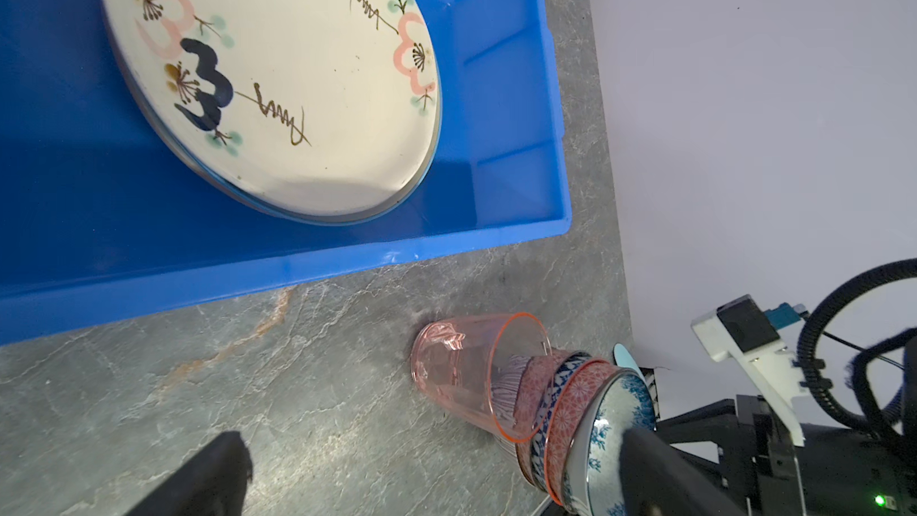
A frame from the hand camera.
Ignoring sideways offset, the blue plastic bin at 47,224 is ahead of the fingertips along the gripper's pointing direction by 100 mm.
The blue plastic bin at 47,224 lies to the gripper's left.
In the gripper's frame, the blue plastic bin at 47,224 sits relative to its pointing line, up or down, at 14 mm up.
